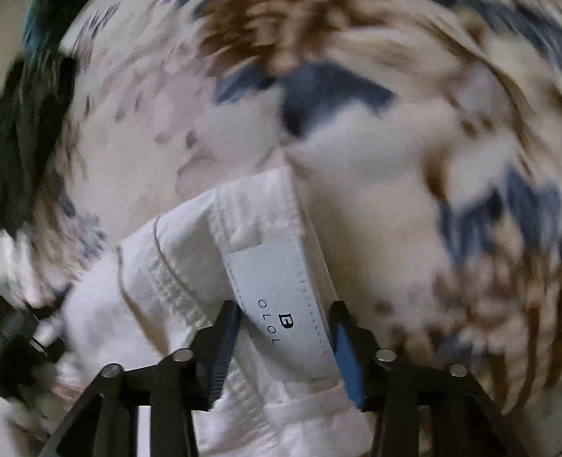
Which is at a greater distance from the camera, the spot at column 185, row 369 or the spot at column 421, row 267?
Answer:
the spot at column 421, row 267
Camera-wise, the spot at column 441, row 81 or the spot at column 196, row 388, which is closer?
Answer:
The spot at column 196, row 388 is nearer.
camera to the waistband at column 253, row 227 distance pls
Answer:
The waistband at column 253, row 227 sits about 10.9 centimeters away.
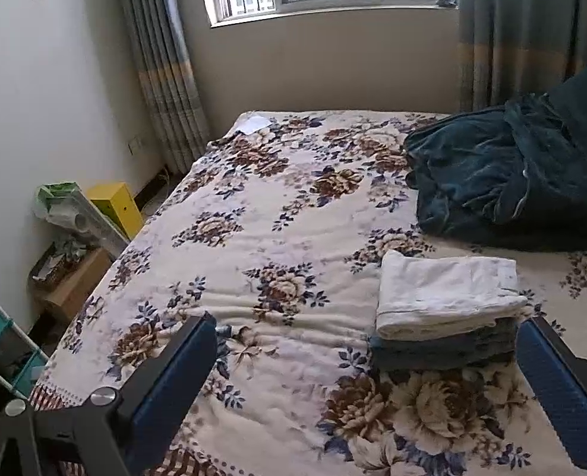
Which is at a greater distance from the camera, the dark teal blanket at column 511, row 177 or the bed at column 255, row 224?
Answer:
the bed
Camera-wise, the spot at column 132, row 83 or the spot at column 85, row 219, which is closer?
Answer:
The spot at column 85, row 219 is nearer.
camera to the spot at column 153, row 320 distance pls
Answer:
The spot at column 153, row 320 sits about 94.2 centimeters away.
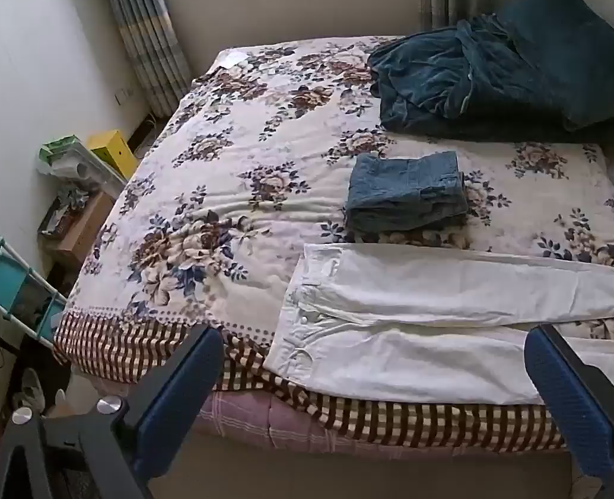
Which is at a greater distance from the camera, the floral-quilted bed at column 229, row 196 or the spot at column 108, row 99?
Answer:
the spot at column 108, row 99
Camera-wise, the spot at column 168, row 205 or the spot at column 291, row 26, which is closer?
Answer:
The spot at column 168, row 205 is nearer.
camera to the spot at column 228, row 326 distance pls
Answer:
The spot at column 228, row 326 sits about 85.7 centimeters away.
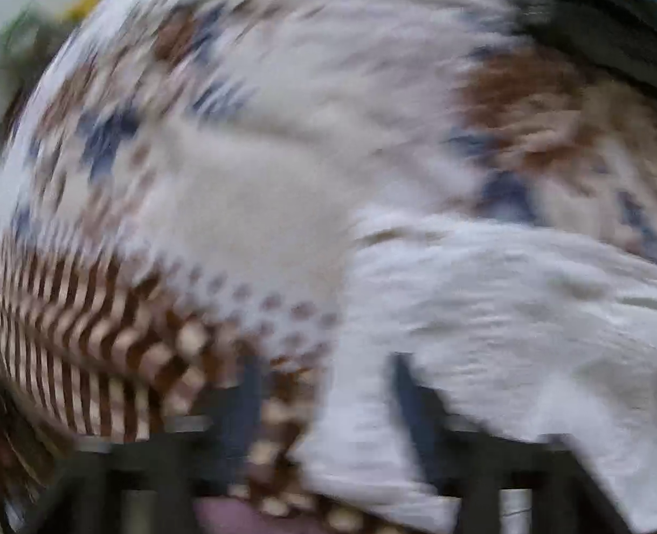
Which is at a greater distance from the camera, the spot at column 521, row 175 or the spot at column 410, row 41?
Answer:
the spot at column 410, row 41
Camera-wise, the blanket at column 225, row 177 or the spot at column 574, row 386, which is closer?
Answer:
The spot at column 574, row 386 is nearer.
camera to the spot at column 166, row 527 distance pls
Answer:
The spot at column 166, row 527 sits about 4.4 centimeters away.
